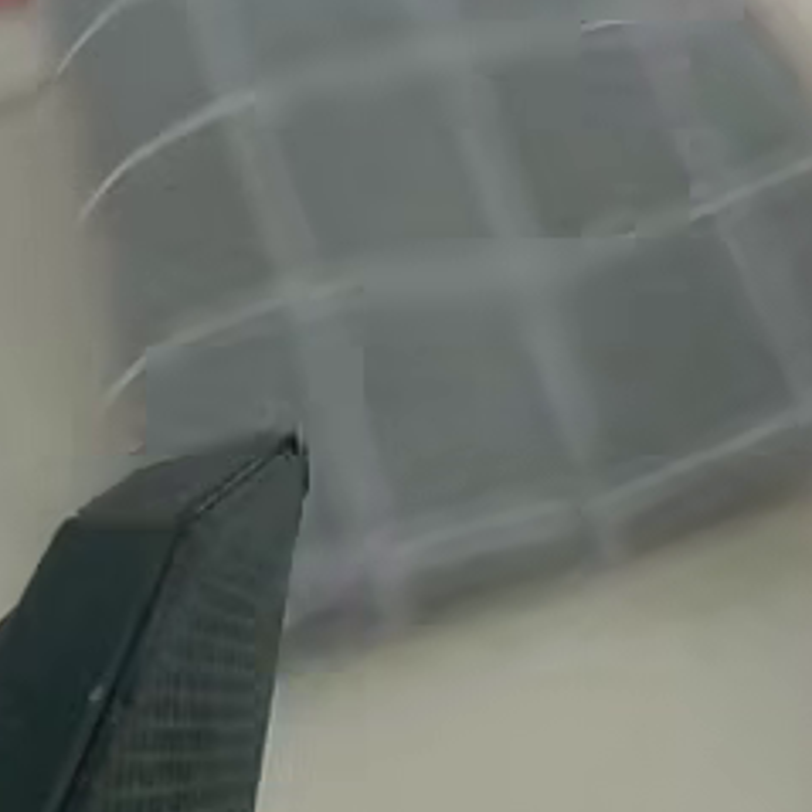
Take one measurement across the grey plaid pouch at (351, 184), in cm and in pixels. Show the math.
Actual size ≈ 12.6 cm
Edge pixels: (111, 266), (777, 40)
Apparent size = √((777 - 111)² + (266 - 40)²) = 703 px
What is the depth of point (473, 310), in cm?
20.5
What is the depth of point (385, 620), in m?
0.184
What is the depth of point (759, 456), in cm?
19.9
